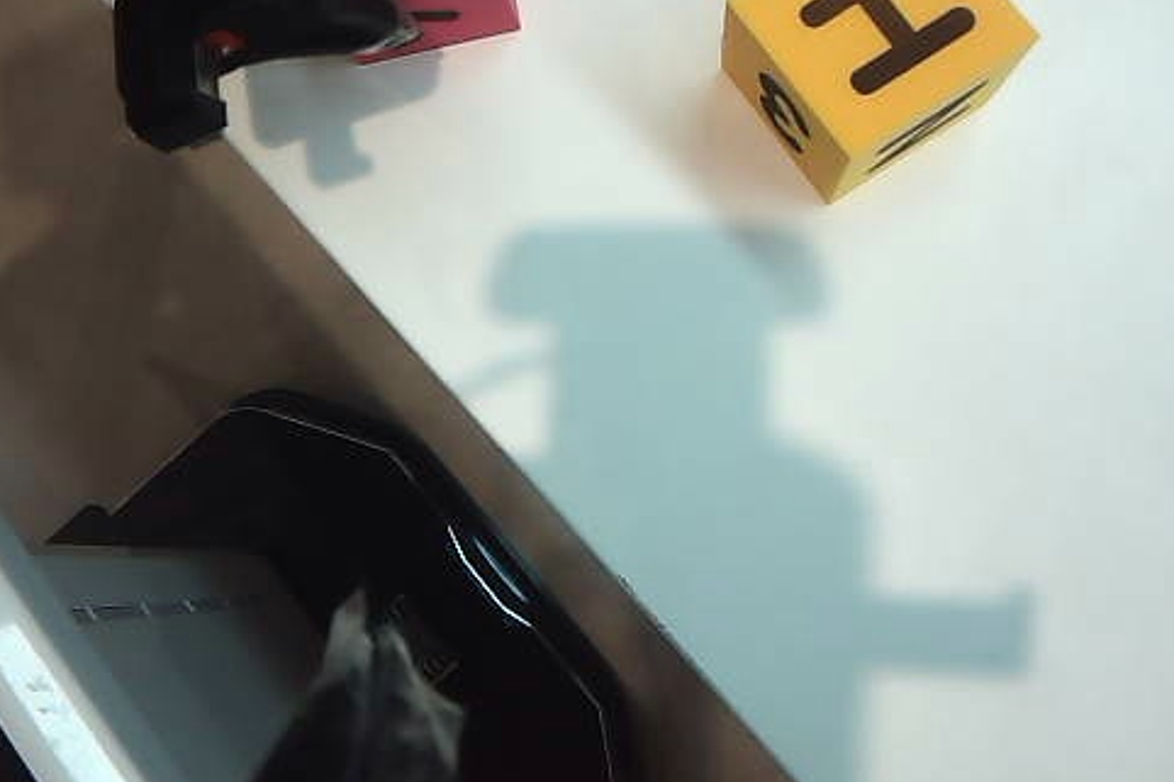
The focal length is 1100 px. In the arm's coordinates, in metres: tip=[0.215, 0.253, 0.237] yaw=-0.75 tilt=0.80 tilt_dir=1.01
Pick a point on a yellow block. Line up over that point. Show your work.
Yellow block: at (878, 35)
Going straight down, the gripper lands at: (593, 563)
Offset right in the image: about 0.070 m
Offset up in the image: about 0.123 m
Image right, in the arm's axes = (cos(yaw), sin(yaw)) = (cos(-0.75), sin(-0.75)) = (0.732, -0.682)
Image up, in the arm's axes = (-sin(yaw), cos(yaw)) = (0.682, 0.732)
Move = offset right * image right + offset up * image up = 0.070 * (0.732, -0.682) + 0.123 * (0.682, 0.732) = (0.135, 0.042) m
New position = tip + move = (0.215, 0.253) + (0.135, 0.042) = (0.350, 0.295) m
Length of the move = sqrt(0.135^2 + 0.042^2) = 0.141 m
Lined up already (within 0.02 m)? 0.141 >= 0.02, so no
